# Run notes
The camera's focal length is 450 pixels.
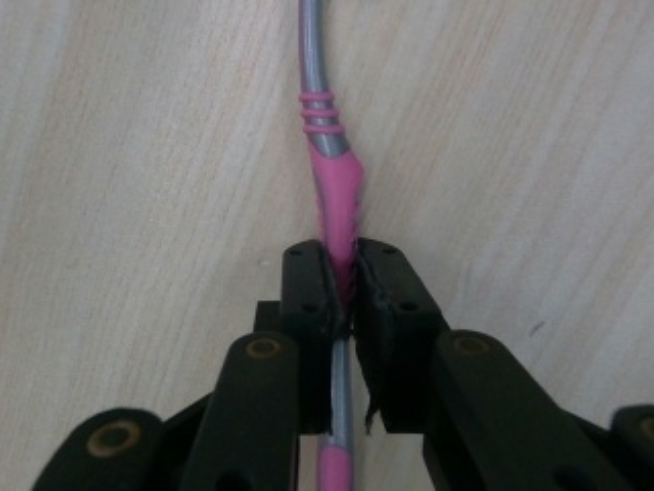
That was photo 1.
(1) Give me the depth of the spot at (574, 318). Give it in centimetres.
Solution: ~11 centimeters
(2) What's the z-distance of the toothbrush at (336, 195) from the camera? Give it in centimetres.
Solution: ~9 centimeters
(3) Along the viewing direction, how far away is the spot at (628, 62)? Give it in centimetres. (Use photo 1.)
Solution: ~10 centimeters
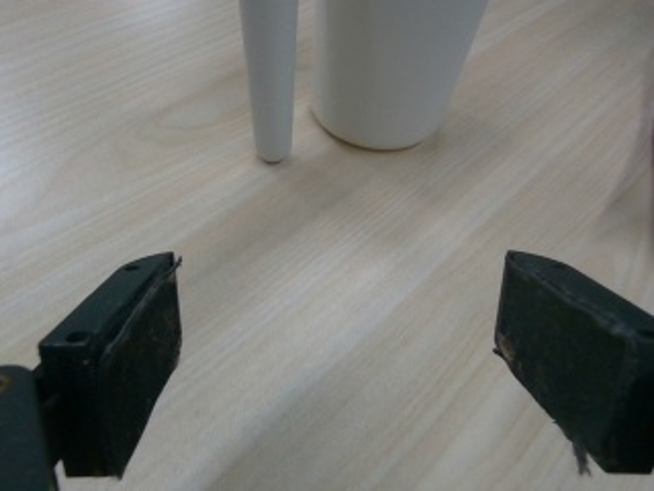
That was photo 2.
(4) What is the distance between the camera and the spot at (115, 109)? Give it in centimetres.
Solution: ~23 centimeters
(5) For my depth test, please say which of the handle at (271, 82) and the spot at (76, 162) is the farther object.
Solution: the spot at (76, 162)
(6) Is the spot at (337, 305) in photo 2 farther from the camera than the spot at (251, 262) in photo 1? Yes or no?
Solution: yes
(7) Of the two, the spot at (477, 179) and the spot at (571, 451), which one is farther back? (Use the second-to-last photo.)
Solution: the spot at (477, 179)
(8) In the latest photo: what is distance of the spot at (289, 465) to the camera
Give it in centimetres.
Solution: ~13 centimeters
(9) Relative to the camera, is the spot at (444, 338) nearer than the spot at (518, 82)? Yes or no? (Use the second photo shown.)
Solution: yes
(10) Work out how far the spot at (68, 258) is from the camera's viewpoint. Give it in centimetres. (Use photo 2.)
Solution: ~17 centimeters
